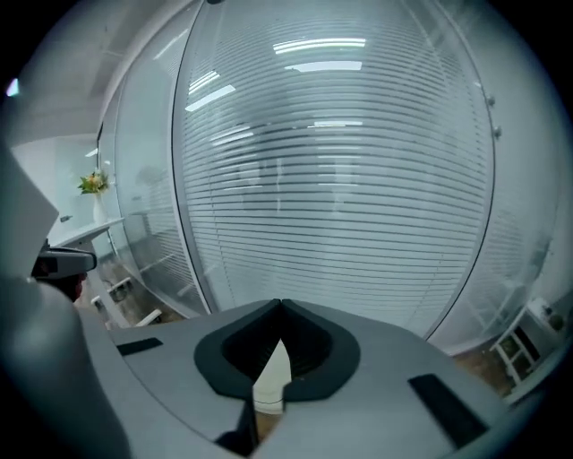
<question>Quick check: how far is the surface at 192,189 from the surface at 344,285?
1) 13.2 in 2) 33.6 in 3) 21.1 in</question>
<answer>3)</answer>
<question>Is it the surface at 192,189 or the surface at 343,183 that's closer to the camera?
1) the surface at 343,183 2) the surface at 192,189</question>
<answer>1)</answer>
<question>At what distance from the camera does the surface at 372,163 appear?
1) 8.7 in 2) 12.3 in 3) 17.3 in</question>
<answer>1)</answer>
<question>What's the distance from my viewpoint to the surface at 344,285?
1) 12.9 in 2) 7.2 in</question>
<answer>1)</answer>
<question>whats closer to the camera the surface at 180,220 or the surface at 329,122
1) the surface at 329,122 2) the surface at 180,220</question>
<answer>1)</answer>
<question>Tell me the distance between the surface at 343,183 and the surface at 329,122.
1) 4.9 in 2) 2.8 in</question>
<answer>1)</answer>
